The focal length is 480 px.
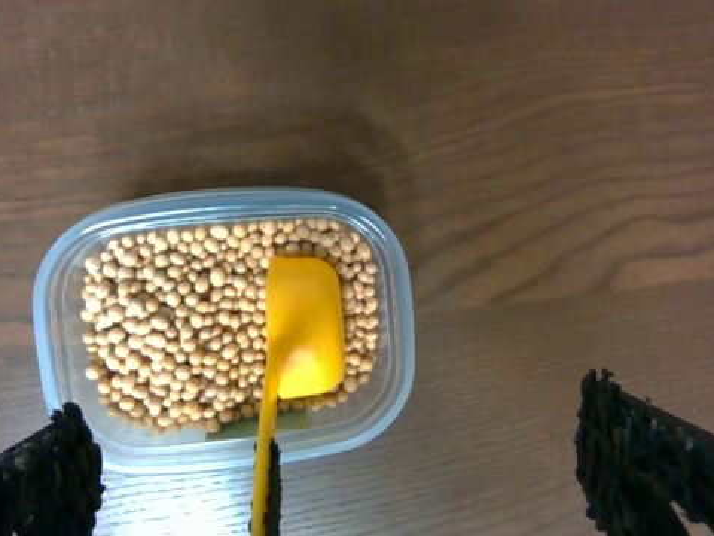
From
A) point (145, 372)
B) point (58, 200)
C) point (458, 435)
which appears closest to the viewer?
point (145, 372)

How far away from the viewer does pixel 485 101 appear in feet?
0.963

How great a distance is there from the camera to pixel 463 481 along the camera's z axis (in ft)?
1.023

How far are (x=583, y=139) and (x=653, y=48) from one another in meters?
0.072

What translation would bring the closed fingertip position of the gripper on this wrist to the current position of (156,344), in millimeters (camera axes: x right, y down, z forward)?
(-82, 0, 116)

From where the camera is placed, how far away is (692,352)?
0.335m

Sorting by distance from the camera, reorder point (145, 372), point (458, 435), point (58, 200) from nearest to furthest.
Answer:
point (145, 372) → point (58, 200) → point (458, 435)

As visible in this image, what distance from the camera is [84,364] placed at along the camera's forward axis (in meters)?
0.205

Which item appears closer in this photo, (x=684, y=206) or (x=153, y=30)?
(x=153, y=30)

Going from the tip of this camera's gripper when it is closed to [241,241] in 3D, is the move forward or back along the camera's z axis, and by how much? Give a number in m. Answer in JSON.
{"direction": "forward", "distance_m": 0.125}

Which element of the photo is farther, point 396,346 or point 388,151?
point 388,151

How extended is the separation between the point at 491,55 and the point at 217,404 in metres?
0.249

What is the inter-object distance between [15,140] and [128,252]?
0.110 metres

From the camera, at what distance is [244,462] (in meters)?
0.210

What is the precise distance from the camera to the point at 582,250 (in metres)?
0.313

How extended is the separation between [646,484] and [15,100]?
308 millimetres

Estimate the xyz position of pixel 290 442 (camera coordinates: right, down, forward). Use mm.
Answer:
(-30, 79, 215)

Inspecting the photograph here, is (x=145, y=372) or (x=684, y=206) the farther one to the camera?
(x=684, y=206)

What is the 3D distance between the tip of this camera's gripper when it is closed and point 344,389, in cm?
14.6

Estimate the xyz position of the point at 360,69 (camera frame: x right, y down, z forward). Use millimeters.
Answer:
(2, -114, 278)

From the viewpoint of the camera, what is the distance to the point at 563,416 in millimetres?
321

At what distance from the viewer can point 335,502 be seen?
298 millimetres

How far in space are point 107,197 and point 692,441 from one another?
26.9 cm

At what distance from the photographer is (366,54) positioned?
0.278 metres

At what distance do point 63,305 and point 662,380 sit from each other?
358mm

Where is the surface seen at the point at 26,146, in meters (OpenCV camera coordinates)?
(-0.180, -0.066, 0.247)

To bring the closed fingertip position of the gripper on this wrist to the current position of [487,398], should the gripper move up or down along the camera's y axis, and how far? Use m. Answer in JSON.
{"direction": "down", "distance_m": 0.047}
